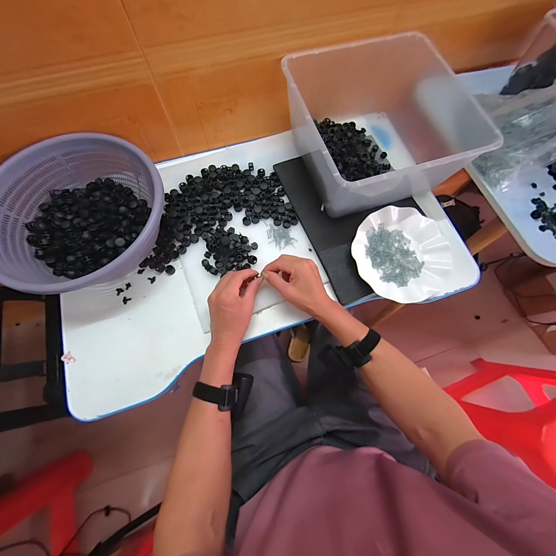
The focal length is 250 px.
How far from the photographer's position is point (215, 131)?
561 mm

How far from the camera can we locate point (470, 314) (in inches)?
46.76

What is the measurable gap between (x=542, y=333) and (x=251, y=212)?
1.363 metres

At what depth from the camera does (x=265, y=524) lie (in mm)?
290

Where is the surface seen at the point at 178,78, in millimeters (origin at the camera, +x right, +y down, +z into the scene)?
(-174, -349, 441)

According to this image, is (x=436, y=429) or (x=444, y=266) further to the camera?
(x=444, y=266)

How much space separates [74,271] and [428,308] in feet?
4.640

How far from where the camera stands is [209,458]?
1.082ft

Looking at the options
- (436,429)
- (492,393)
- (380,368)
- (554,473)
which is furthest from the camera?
(492,393)

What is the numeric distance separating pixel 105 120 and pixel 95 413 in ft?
1.697

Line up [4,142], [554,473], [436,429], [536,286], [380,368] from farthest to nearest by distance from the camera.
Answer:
[536,286] → [554,473] → [4,142] → [380,368] → [436,429]

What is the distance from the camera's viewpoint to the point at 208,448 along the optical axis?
1.091 ft

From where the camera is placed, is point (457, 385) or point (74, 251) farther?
point (457, 385)

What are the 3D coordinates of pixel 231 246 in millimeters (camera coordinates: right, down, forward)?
(-90, -61, 489)

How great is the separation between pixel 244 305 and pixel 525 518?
37.5 cm

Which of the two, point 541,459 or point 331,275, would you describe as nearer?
point 331,275

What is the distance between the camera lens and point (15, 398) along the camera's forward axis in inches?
42.10

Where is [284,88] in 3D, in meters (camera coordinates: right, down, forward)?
(0.012, -0.385, 0.513)

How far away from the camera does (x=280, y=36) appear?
43.9cm

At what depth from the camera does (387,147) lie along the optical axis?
0.600 meters

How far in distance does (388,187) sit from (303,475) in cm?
52.8

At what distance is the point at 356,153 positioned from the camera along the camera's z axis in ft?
1.817

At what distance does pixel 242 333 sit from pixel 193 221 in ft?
0.821
